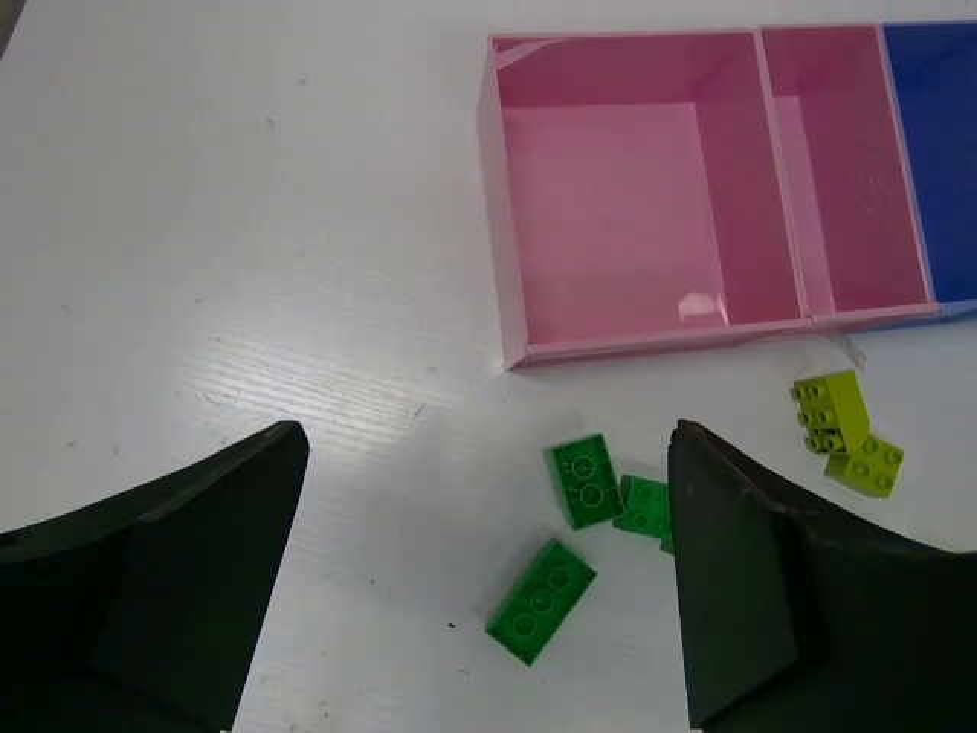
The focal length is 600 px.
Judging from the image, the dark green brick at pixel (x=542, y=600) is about 6.3 cm long.
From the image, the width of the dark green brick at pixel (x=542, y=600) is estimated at 3.3 cm.
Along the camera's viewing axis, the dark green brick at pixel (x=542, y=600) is 33.2 cm out.
